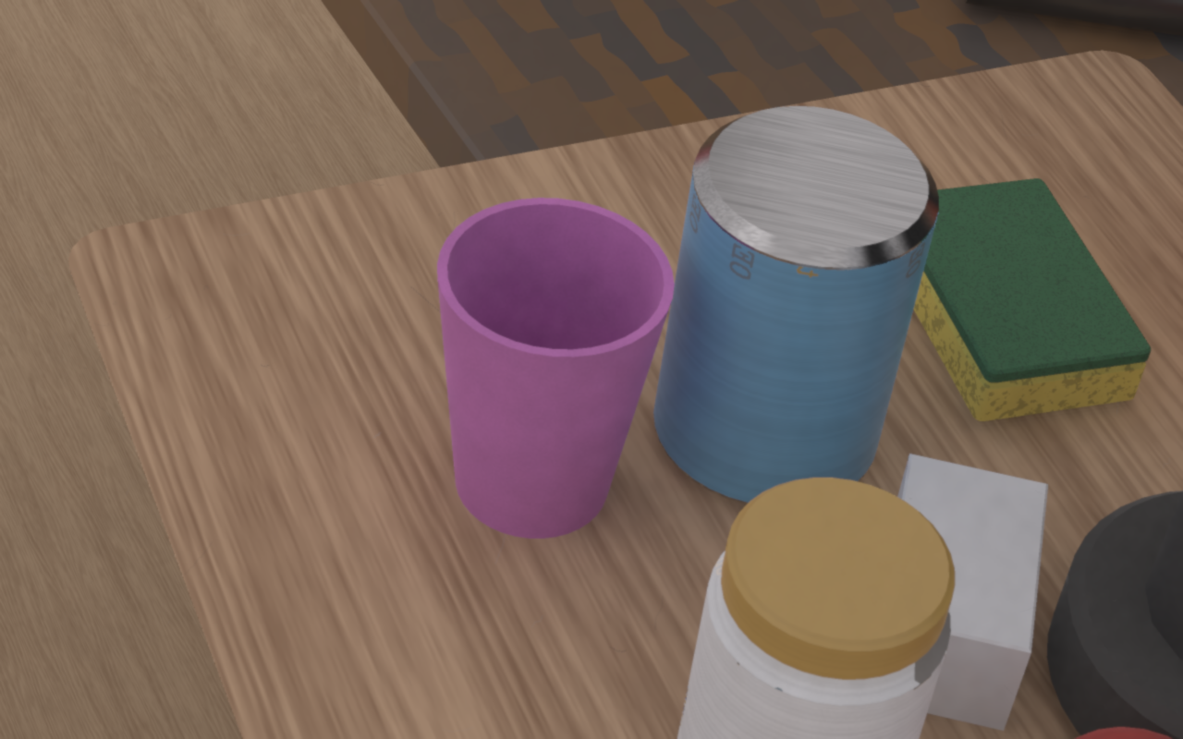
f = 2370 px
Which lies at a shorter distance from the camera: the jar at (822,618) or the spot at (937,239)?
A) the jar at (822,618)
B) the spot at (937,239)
A
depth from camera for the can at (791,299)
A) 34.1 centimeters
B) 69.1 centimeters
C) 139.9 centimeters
B
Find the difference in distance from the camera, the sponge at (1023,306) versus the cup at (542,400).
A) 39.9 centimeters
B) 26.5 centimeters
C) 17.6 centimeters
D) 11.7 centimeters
D
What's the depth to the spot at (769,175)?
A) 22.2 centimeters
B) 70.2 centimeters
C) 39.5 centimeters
B
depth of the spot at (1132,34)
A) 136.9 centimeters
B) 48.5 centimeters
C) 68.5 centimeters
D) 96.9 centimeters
D
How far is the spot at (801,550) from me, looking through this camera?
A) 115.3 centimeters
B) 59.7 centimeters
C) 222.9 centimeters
B
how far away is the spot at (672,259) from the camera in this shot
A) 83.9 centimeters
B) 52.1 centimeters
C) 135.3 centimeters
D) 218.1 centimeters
A
